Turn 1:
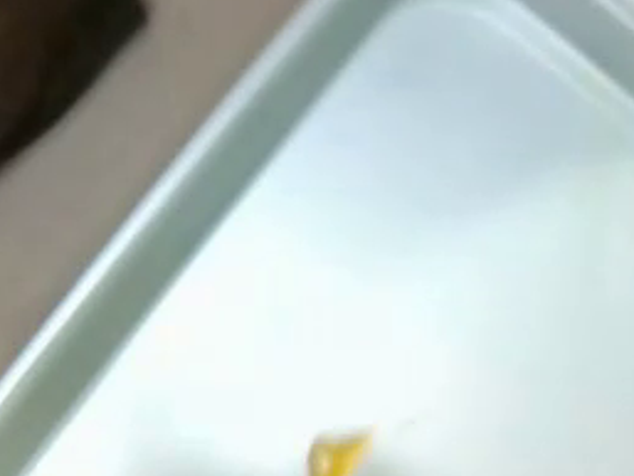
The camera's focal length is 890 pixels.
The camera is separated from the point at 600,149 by 269 millimetres.
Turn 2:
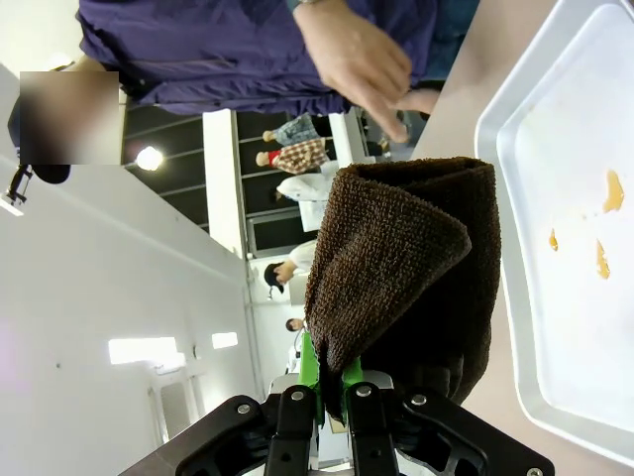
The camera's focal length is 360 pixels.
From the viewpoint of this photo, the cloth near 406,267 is 109 millimetres away.
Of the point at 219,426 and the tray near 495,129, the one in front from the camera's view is the point at 219,426.
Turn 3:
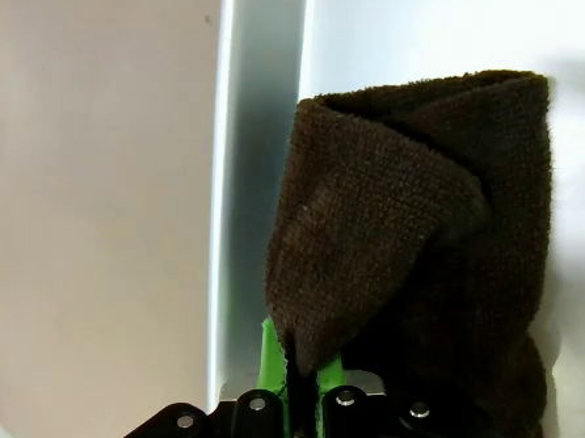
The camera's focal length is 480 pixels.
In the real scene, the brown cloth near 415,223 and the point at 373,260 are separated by 14 millimetres, point to point.
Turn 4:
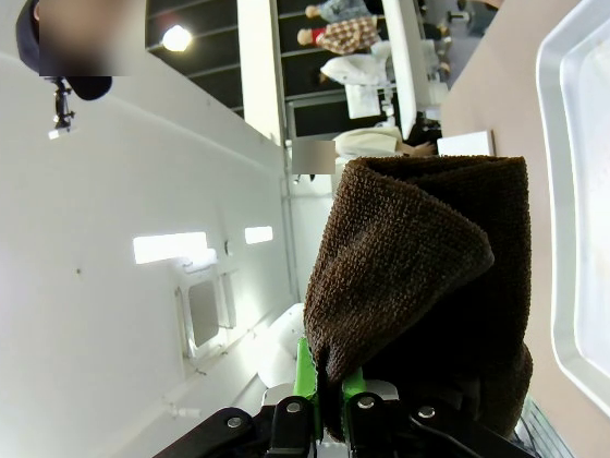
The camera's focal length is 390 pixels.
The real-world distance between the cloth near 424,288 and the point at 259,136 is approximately 5459 millimetres.
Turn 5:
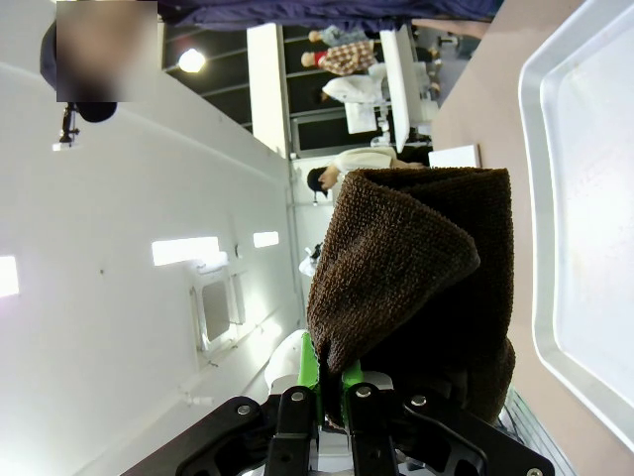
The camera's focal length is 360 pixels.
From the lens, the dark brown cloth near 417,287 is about 113 millimetres away.
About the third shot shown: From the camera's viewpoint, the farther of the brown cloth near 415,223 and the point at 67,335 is the point at 67,335.
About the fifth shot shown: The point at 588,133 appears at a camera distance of 273 millimetres.
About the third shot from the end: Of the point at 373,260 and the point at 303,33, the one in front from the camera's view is the point at 373,260.
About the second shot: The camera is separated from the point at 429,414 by 89 millimetres.
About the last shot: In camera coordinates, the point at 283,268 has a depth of 5299 millimetres.
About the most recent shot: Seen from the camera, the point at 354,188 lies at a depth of 124 millimetres.
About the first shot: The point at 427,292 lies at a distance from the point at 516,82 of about 71 millimetres.
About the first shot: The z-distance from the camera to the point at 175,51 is 252 millimetres.
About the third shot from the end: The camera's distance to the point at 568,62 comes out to 116 millimetres.
